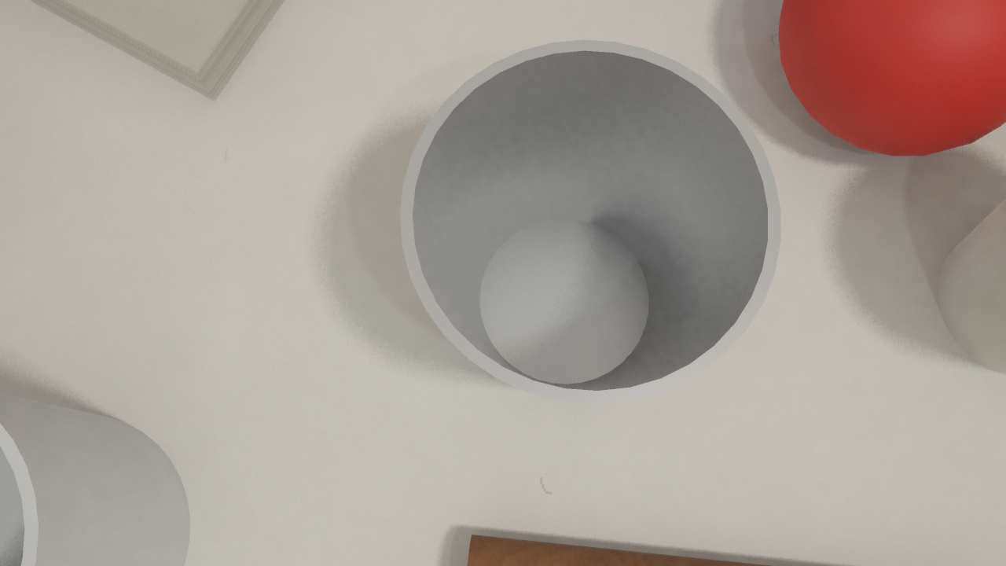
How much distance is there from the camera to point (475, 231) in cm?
28.2

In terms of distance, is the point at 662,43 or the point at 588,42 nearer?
the point at 588,42

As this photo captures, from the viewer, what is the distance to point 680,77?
22.4cm

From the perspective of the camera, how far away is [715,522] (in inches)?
11.60

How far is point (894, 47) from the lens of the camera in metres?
0.261

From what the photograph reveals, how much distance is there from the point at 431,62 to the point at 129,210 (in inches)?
4.71

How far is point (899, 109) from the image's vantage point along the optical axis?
270 millimetres

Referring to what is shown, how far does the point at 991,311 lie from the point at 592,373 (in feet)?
0.401

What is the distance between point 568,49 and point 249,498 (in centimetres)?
17.7

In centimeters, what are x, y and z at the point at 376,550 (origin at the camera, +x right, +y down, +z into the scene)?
(-4.1, 8.6, 29.3)

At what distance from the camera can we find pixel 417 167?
218mm

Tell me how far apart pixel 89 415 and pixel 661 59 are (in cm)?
19.6

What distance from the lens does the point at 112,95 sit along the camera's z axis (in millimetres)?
330

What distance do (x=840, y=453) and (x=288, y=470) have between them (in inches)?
7.15

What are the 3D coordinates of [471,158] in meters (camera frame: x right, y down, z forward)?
(-0.008, -0.034, 0.248)

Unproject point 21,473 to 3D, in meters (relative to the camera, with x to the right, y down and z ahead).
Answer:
(-0.107, 0.042, 0.201)

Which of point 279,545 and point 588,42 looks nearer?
point 588,42

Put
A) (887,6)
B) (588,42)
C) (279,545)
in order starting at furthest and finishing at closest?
(279,545) > (887,6) > (588,42)

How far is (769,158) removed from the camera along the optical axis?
0.324m

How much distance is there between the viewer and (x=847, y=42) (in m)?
0.269

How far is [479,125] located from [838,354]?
153 millimetres

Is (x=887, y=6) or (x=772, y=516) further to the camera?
(x=772, y=516)

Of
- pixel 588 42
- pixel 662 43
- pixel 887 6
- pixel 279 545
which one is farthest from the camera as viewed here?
pixel 662 43
